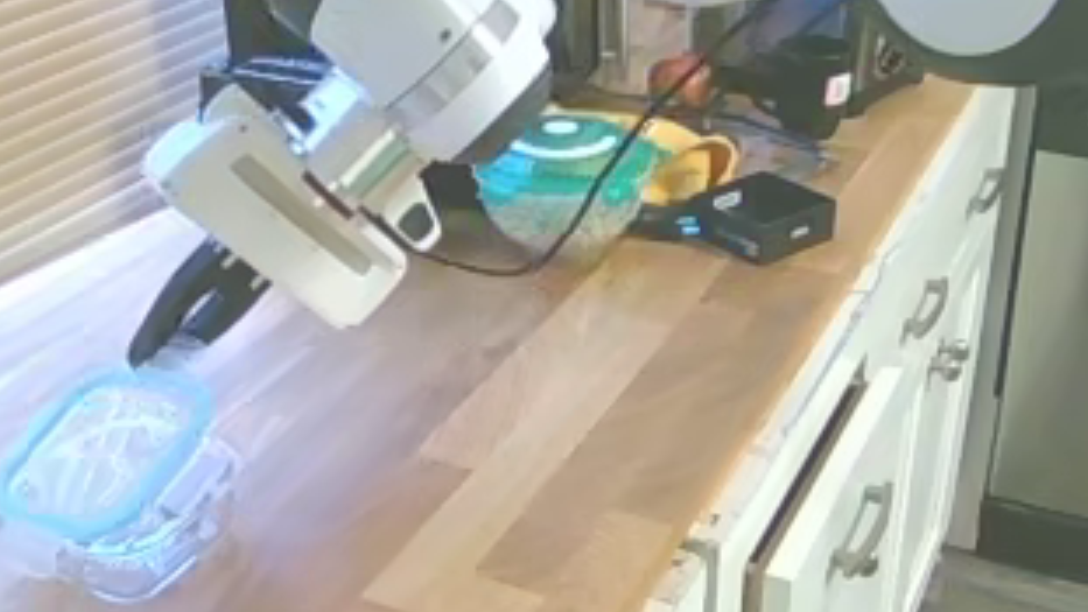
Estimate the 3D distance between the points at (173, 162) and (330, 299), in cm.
16.0
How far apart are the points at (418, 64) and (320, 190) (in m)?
0.141
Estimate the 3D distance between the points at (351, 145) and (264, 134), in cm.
5.4
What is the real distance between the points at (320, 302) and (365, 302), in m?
0.034
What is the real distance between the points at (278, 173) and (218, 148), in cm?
4.7
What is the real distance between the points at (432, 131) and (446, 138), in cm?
0.9
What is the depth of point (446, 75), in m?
0.752
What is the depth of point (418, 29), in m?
0.745
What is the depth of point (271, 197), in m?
0.864
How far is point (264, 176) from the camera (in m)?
0.853
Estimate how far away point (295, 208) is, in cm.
87.7
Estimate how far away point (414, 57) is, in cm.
75.0
